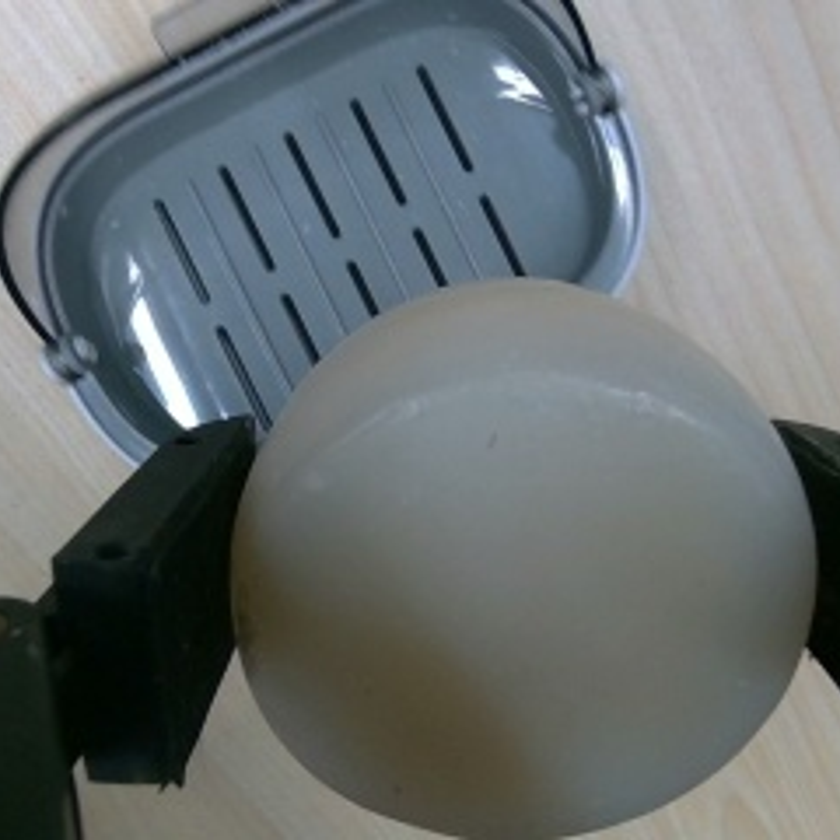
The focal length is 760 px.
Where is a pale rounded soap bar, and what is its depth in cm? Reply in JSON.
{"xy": [523, 544], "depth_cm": 7.5}
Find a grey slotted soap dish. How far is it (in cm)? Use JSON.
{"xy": [365, 155], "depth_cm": 18.0}
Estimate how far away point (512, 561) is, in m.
0.076
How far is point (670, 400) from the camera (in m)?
0.073
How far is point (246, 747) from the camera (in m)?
0.254
